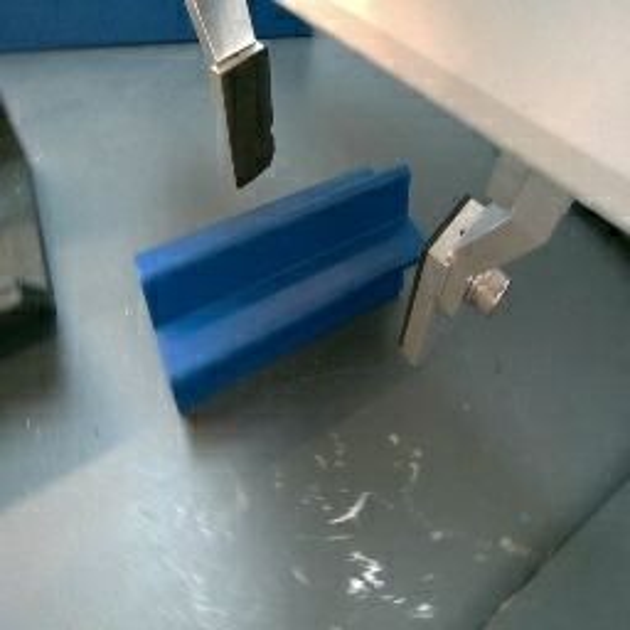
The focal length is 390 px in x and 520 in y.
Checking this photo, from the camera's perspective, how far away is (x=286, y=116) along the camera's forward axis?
22.6 centimetres

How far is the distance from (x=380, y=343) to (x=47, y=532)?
0.123 m

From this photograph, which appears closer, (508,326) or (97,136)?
(508,326)

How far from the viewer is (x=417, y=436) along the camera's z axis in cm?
13.9

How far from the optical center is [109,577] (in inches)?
4.35

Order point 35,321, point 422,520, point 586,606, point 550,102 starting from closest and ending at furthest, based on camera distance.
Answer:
1. point 550,102
2. point 586,606
3. point 422,520
4. point 35,321

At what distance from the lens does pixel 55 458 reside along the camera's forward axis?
12.5 cm

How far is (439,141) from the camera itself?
8.95 inches

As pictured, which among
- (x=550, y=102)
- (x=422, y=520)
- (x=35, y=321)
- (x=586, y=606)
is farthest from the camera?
(x=35, y=321)

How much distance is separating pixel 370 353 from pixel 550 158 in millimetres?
98

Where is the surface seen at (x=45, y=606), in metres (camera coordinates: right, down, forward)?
(-0.073, 0.061, 0.106)

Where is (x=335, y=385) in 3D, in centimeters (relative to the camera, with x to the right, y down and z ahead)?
(1.1, 2.0, 14.6)

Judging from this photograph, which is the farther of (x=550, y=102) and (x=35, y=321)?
(x=35, y=321)

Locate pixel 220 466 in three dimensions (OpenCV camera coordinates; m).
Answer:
(-0.029, 0.038, 0.128)

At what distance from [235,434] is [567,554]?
107mm

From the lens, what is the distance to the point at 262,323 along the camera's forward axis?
0.401 feet

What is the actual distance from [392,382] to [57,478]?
0.386 ft

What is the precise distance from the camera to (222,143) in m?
0.209

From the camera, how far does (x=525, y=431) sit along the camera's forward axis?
0.470 feet

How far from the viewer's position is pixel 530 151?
6.4 centimetres

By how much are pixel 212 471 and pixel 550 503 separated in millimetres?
116

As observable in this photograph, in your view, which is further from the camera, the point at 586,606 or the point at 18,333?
the point at 18,333

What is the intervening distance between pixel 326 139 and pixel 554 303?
0.437 ft
